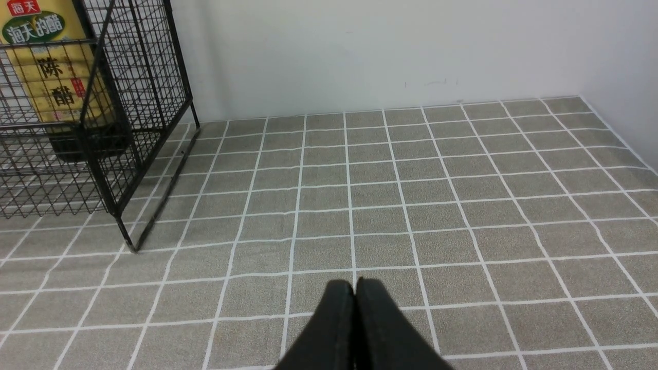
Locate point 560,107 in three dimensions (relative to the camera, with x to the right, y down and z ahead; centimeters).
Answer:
(27.3, -10.7, 57.8)

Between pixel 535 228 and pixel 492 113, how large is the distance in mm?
222

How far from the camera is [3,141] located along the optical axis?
59.5 centimetres

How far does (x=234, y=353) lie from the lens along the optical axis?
1.008 ft

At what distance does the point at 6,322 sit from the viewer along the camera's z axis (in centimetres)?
34.8

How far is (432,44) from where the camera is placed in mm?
556

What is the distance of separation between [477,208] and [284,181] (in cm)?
19.3

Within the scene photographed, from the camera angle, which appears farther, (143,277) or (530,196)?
(530,196)

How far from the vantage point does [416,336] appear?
0.284 feet

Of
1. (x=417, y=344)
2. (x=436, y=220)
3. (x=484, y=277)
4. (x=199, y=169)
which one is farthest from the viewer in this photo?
(x=199, y=169)

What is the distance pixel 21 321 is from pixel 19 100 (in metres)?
0.350

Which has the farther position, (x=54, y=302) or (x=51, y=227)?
(x=51, y=227)

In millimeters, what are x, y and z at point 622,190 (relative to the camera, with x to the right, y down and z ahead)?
(261, -3, 431)

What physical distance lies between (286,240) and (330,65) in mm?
258

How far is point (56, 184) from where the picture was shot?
52.1 centimetres

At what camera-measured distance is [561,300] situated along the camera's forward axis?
0.325 meters

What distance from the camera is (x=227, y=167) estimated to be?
512 millimetres
